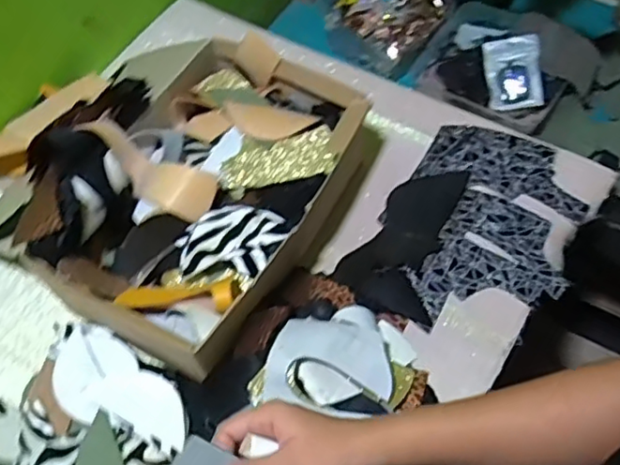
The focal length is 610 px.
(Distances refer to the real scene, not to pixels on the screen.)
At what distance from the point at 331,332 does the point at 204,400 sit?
136mm

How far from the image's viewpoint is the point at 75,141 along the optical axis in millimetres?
578

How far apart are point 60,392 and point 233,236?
0.722ft

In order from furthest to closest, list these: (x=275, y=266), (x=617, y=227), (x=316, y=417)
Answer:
(x=617, y=227), (x=275, y=266), (x=316, y=417)

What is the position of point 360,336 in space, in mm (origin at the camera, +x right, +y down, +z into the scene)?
(47, 97, 569)

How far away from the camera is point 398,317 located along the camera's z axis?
2.041ft

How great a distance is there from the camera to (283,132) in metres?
0.662

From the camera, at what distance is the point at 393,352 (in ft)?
1.982

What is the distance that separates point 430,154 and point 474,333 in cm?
21.5

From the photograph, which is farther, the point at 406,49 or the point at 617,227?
the point at 406,49

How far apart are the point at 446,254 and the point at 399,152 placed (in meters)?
0.143

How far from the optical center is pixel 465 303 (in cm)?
63.0

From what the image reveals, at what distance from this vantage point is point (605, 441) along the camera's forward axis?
37.1 centimetres

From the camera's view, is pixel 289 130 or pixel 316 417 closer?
pixel 316 417

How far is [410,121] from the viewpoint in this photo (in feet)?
2.510

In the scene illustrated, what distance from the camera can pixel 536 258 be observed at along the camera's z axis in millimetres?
647

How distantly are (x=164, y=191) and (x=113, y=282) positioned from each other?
0.104 metres

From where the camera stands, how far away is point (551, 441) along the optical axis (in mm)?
382

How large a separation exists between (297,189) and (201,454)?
11.74 inches

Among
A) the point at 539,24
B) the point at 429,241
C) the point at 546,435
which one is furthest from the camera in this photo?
the point at 539,24

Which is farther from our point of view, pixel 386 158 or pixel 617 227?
pixel 617 227

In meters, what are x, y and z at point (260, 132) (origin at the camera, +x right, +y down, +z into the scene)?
(-0.053, -0.106, 0.663)

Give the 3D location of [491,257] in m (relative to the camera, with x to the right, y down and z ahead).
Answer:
(0.191, 0.026, 0.646)
